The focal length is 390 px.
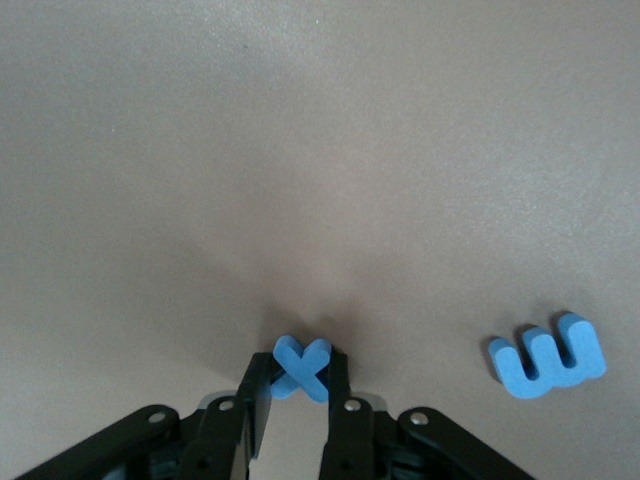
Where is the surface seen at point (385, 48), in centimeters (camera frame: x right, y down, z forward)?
(2.1, -6.6, 13.1)

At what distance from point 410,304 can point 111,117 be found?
5.21 inches

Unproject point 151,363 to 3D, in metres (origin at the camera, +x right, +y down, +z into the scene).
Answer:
(-0.072, 0.050, 0.163)

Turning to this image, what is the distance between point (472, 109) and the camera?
0.133 m

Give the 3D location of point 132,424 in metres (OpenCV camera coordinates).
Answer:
(-0.053, 0.050, 0.106)

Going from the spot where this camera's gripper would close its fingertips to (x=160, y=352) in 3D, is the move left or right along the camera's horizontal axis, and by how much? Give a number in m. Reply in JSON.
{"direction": "left", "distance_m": 0.058}

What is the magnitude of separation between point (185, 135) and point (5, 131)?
0.232 feet

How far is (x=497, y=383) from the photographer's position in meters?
0.153

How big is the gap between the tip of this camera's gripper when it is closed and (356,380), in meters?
0.026

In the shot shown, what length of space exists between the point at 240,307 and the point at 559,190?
0.414ft

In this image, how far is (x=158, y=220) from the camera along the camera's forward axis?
0.150 metres

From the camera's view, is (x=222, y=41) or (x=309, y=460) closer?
(x=222, y=41)

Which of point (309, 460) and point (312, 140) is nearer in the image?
point (312, 140)

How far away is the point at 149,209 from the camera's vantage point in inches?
5.86

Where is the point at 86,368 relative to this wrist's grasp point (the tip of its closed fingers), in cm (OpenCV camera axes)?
(-9.2, -0.9, 0.1)

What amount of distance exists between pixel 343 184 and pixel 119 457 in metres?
0.105

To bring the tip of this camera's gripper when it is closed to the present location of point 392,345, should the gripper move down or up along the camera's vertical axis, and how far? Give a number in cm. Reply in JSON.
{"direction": "up", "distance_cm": 2.2}

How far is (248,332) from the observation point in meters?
0.156

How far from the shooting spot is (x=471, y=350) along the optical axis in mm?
151

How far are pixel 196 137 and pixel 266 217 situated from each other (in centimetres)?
3.9

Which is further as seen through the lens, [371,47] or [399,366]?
[399,366]

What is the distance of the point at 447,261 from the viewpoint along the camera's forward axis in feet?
0.474

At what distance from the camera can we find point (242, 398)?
12.3 centimetres

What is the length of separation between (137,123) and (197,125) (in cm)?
2.3

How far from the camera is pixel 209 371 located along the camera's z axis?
0.161 m
